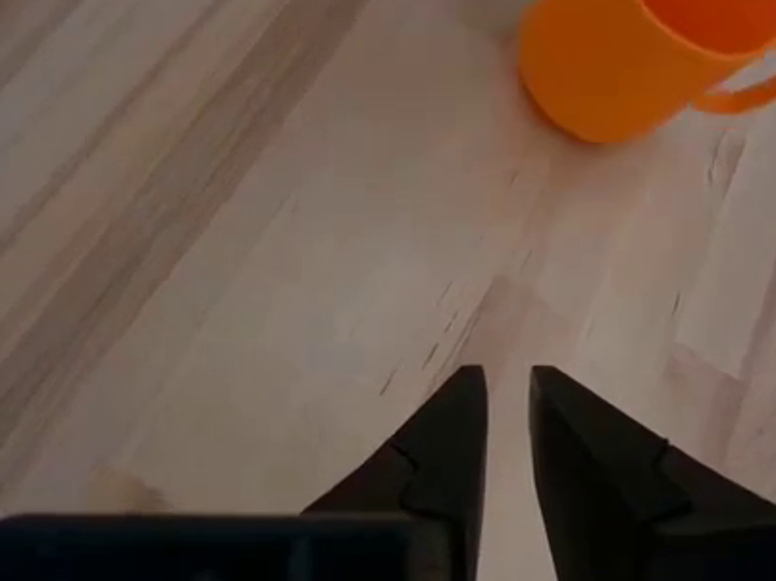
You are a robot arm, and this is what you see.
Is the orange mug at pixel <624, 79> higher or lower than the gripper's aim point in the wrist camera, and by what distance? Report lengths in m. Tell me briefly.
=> The orange mug at pixel <624, 79> is 0.051 m up.
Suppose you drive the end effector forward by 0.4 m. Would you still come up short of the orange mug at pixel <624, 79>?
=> no
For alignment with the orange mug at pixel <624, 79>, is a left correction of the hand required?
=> no
